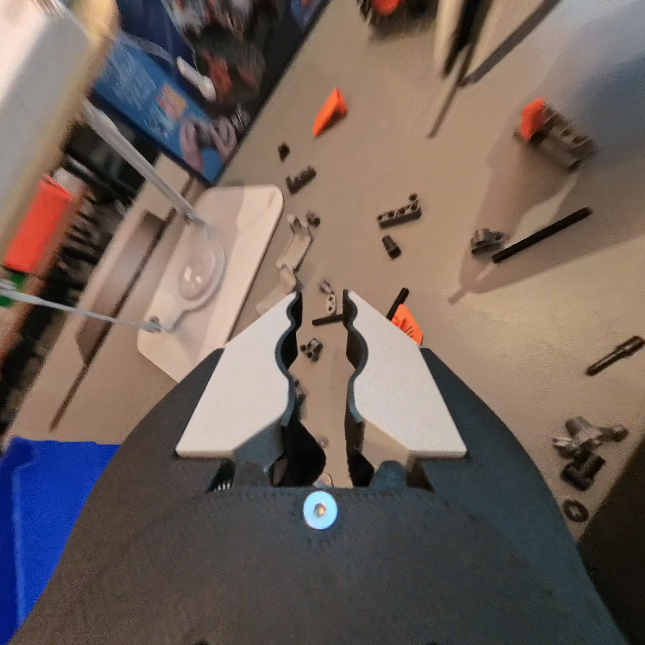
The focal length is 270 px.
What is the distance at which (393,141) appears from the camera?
0.223 meters

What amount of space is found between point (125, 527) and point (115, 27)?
1.014ft

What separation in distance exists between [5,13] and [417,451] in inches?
12.13

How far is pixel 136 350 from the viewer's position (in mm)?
347

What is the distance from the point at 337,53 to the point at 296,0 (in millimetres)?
95

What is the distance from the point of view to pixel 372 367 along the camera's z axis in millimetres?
86

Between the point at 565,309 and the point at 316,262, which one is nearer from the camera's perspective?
the point at 565,309

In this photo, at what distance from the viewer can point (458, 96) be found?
7.92 inches

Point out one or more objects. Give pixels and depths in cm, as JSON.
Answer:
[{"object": "black pin", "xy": [326, 319], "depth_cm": 20.3}]

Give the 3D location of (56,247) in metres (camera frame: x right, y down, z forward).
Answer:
(-1.231, -0.348, 1.254)

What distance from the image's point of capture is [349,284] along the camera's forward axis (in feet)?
0.678

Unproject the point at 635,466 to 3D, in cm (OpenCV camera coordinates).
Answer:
(12.4, 5.7, 10.7)

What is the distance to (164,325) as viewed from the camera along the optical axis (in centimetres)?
30.8

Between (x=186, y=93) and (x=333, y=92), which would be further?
(x=186, y=93)

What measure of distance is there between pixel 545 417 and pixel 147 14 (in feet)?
1.458

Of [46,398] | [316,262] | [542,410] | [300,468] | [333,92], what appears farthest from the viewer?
[46,398]

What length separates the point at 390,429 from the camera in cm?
6.7

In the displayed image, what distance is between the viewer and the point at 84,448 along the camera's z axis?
0.223 m
